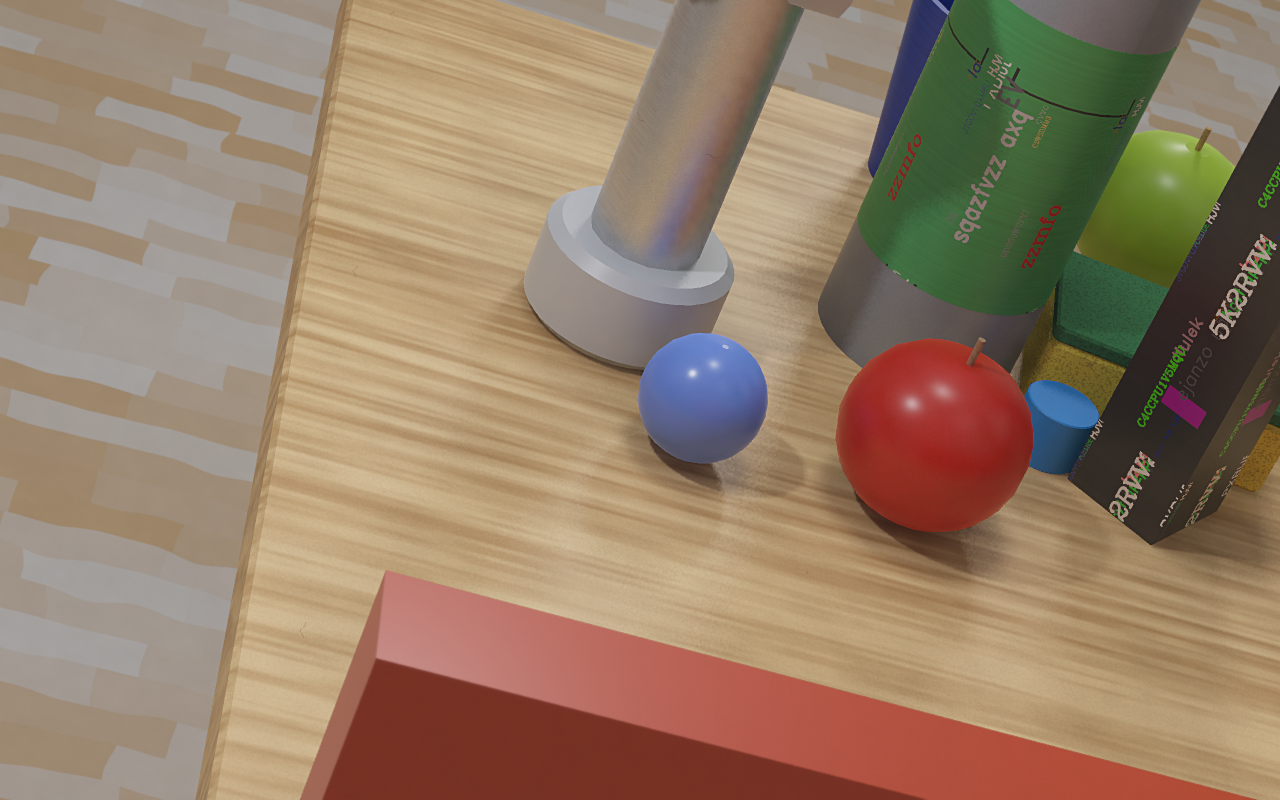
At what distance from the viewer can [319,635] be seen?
781 mm

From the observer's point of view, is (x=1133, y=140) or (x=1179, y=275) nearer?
(x=1179, y=275)

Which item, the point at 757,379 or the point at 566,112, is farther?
the point at 566,112

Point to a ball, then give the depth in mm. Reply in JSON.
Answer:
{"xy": [702, 398], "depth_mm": 885}

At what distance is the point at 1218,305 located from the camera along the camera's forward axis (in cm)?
92.8

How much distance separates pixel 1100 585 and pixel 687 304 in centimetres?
17.0

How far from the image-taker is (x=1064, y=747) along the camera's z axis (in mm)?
857

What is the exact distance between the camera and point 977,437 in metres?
0.889

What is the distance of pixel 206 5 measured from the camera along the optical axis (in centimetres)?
266.5

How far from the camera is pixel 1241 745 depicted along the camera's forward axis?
89.0cm

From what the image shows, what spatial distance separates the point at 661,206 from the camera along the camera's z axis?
921 millimetres

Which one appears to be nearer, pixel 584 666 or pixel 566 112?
pixel 584 666

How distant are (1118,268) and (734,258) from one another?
16.3 centimetres

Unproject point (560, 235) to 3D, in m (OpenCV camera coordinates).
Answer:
(-0.027, -0.056, 0.936)

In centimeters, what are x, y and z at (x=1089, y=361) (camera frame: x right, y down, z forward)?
(16.3, -1.4, 100.2)

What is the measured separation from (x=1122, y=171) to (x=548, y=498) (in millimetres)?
326

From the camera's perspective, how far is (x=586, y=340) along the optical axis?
3.073 feet

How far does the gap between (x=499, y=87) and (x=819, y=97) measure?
1.907 meters
